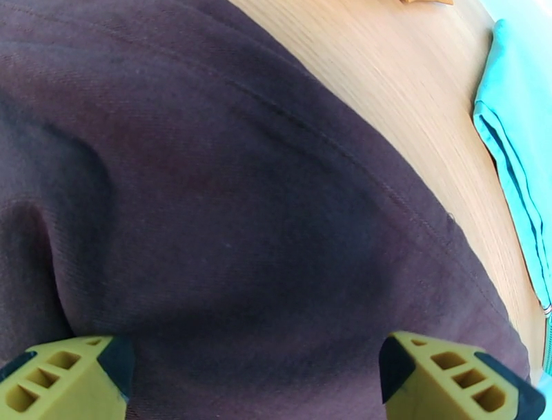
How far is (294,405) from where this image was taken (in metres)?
0.107

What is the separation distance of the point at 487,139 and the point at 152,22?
0.777ft

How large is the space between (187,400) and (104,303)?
50mm

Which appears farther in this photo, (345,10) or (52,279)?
(345,10)

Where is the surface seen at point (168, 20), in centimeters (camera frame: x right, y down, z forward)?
(-4.2, -8.8, 10.5)

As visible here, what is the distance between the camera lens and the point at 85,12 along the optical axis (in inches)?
3.68

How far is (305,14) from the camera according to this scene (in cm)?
12.6

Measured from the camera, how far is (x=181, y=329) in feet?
0.316

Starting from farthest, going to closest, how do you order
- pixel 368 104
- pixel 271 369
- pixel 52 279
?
pixel 368 104 > pixel 271 369 > pixel 52 279

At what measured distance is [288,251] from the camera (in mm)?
111

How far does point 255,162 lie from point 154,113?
4.3cm

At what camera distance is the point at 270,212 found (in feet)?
0.360

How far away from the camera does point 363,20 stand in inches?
5.43

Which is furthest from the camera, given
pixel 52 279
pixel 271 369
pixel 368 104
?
pixel 368 104

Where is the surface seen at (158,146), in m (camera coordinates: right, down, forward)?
(-0.036, -0.024, 0.098)

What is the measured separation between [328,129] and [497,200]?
0.176 meters

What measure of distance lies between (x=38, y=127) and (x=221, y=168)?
80 millimetres

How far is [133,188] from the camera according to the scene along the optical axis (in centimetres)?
9.7

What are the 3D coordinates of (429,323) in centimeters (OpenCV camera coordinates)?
(9.8, 6.3, 13.4)

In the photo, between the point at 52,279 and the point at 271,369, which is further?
the point at 271,369

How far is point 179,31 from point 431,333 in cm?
20.7

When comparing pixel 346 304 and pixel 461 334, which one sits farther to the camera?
pixel 461 334

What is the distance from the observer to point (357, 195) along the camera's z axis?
0.401 ft
